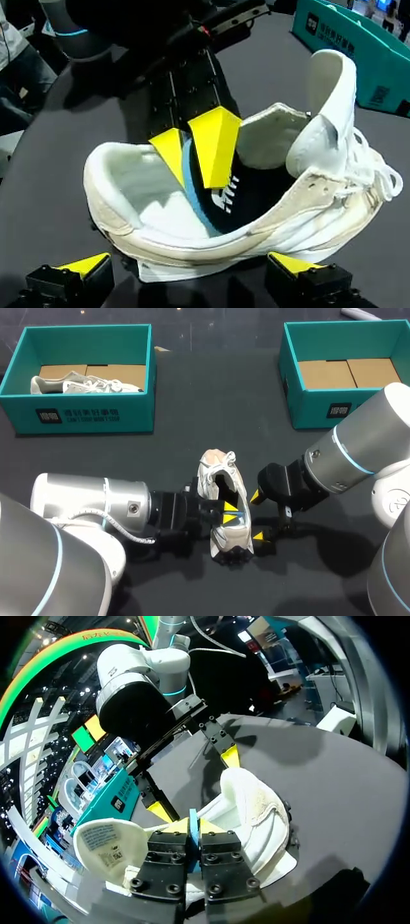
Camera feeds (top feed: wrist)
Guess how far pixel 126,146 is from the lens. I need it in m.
~0.11m.
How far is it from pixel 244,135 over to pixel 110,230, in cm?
~11cm.
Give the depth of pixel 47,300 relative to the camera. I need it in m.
~0.05m.
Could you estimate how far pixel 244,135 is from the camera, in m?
~0.15m.
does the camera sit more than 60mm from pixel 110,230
Yep.
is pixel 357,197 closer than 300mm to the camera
Yep.
